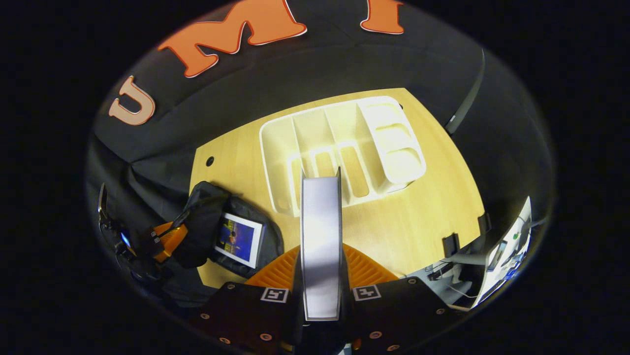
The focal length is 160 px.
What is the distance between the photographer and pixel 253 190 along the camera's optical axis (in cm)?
52.1

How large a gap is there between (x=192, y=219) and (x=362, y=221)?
1.556ft

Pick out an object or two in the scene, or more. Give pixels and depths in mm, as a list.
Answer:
- bookshelf (339, 142): 497 mm

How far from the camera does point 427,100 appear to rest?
55.8 centimetres

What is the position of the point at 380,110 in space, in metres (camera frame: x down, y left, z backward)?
(-0.200, -0.160, -0.329)

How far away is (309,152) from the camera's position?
0.51 m

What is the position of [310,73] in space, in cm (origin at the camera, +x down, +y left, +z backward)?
(-40.5, 1.8, -40.7)

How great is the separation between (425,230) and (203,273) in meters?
0.89

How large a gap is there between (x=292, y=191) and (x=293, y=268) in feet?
1.25

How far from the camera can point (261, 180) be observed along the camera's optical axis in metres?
0.53

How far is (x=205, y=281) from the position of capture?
1.446ft

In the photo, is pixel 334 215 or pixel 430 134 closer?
pixel 334 215

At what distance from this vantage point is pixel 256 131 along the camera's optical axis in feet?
2.01

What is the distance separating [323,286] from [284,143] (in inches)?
16.57

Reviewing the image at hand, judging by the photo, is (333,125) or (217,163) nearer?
(333,125)

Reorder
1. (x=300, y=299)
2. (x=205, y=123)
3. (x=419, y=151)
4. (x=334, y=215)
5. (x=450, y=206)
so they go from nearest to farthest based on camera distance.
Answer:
(x=300, y=299) → (x=334, y=215) → (x=419, y=151) → (x=450, y=206) → (x=205, y=123)

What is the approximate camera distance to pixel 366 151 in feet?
1.34

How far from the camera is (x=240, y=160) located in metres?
0.58
